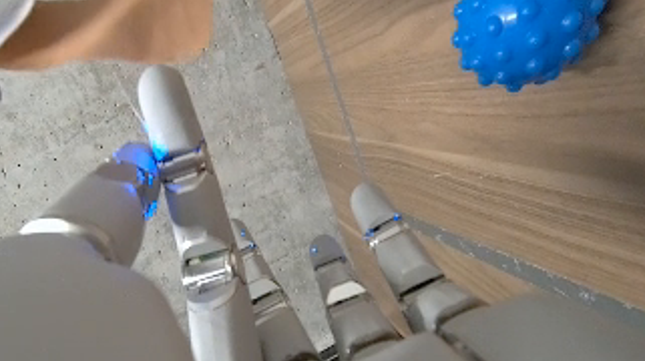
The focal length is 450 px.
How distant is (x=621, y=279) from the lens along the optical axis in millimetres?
295

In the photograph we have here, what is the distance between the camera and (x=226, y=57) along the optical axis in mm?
771

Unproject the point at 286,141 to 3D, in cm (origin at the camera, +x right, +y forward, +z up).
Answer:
(-7.0, 81.6, 6.0)

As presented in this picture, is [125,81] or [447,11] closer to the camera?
[447,11]

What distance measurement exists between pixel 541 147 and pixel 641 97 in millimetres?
72

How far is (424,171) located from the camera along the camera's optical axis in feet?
1.545

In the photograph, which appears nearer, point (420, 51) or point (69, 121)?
point (420, 51)

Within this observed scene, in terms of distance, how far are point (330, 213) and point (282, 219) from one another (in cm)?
9.2

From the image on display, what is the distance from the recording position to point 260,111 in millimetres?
796

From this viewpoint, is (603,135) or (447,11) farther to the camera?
(447,11)

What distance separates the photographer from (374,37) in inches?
18.12

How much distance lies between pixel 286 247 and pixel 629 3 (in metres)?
0.659

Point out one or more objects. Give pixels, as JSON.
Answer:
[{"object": "bandage", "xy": [125, 9]}]

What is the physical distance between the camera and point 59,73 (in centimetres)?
69.0

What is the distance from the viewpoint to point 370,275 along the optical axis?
78.7cm

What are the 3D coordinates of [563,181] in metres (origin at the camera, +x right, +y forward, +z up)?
(0.141, 0.310, -0.004)

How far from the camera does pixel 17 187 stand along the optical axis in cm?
68.1

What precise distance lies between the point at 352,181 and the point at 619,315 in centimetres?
40.9
